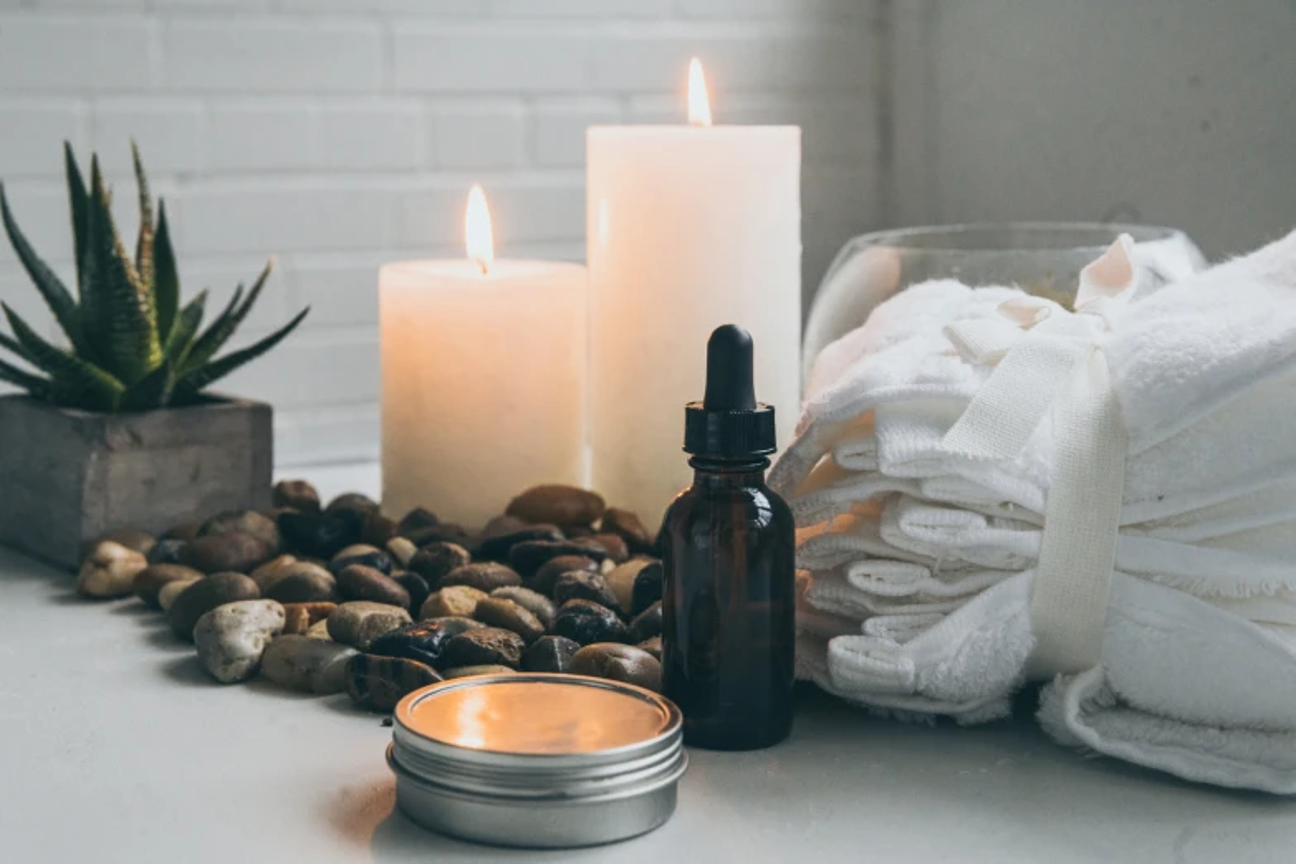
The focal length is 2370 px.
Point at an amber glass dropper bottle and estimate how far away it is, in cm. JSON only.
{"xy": [729, 566], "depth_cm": 59.4}
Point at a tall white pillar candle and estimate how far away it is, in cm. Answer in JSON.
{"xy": [686, 287], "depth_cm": 77.4}
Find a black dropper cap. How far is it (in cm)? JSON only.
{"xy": [729, 404], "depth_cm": 58.7}
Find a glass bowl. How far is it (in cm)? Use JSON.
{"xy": [980, 265], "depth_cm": 78.7}
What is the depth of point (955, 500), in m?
0.598
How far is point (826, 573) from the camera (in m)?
0.631
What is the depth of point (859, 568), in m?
0.609
